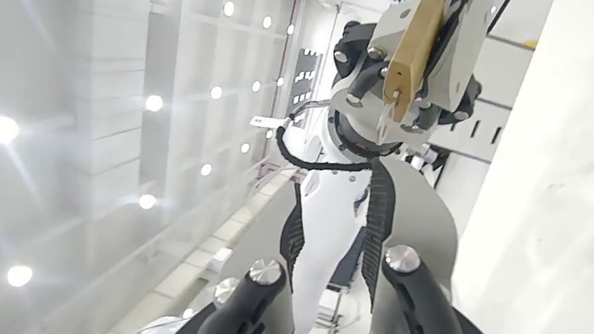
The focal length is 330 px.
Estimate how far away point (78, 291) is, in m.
4.94
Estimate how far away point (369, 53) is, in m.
0.17
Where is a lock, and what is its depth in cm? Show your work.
Pixel: (411, 45)
Opposite edges: (395, 49), (427, 59)
Span in pixels = √((427 - 395)² + (59 - 49)²) = 34 px
Physical span ≈ 1.4 cm
Depth = focal length · physical span / span in pixels = 330 · 1.4 / 34 = 13.6 cm
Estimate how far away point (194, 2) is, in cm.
524.8
